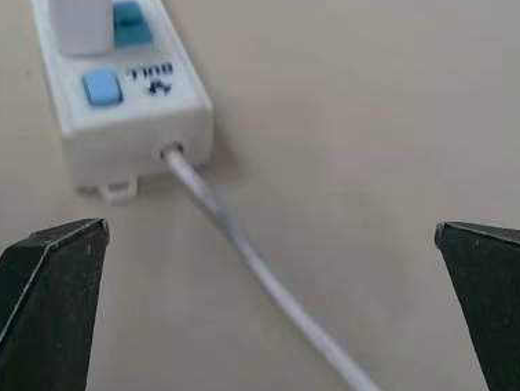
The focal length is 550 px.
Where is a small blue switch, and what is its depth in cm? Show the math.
Location: (99, 90)
Edge pixels: (85, 94), (119, 83)
Size in pixels = √((119 - 85)² + (94 - 83)²) = 36 px
True size ≈ 1.4 cm
Distance = focal length · true size / size in pixels = 550 · 1.4 / 36 = 21.4 cm
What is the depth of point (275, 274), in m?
0.210
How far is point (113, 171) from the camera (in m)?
0.221
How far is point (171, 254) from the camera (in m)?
0.213
